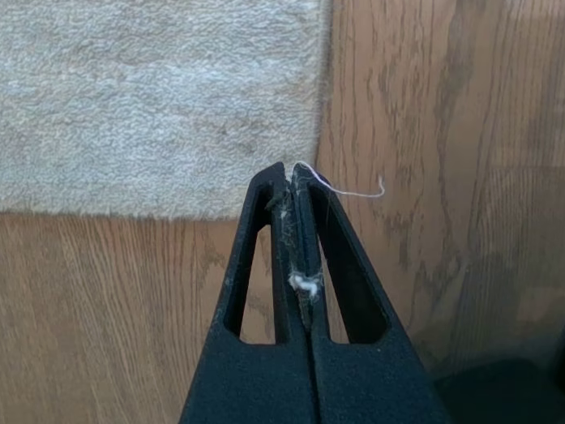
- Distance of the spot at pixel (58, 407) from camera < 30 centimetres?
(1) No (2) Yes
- (1) No
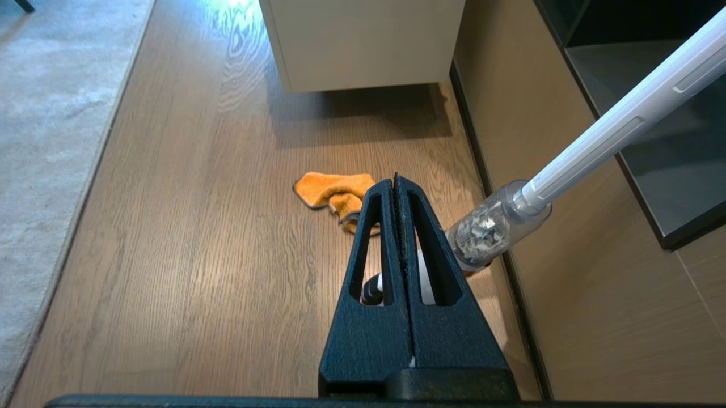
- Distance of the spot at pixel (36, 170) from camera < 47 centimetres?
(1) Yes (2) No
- (2) No
